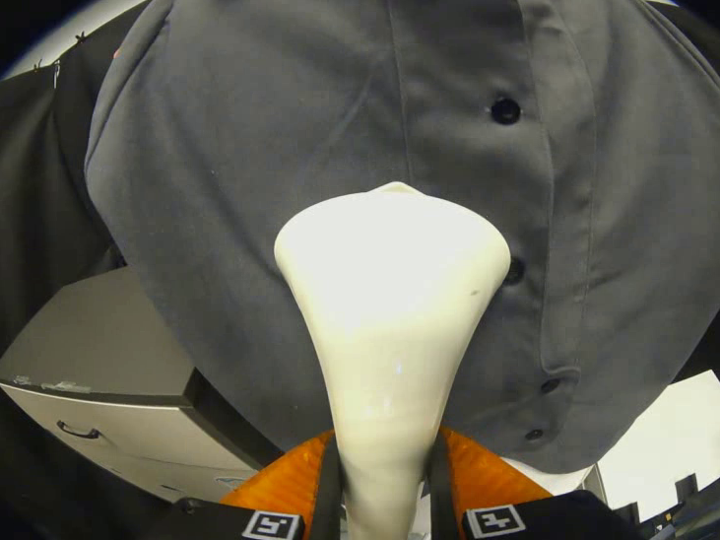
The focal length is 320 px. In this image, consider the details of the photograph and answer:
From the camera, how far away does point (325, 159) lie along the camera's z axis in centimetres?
15.5

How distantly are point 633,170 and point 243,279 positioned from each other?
0.852ft

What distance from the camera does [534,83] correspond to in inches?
4.80

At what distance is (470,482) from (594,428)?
29.2cm

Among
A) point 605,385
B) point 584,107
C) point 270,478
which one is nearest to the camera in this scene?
point 270,478

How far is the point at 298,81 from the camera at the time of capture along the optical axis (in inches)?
5.45

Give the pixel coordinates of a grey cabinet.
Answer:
(110, 376)

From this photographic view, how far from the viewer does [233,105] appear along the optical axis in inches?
5.73

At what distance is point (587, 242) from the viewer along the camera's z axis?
0.158 m

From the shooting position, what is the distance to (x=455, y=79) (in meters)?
0.128

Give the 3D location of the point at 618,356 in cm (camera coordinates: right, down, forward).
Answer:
(22.1, 8.1, 19.5)

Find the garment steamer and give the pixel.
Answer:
[389,327]

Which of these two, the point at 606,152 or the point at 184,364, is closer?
the point at 606,152

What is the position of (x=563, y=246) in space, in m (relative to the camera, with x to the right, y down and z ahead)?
(0.120, -0.018, 0.160)

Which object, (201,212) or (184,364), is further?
(184,364)

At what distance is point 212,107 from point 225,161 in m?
0.042

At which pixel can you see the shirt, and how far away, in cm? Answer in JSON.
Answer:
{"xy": [337, 109], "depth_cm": 14.5}

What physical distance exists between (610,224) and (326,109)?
0.605ft

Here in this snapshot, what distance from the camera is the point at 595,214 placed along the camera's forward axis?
0.497 ft

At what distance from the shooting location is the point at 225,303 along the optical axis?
18.8cm
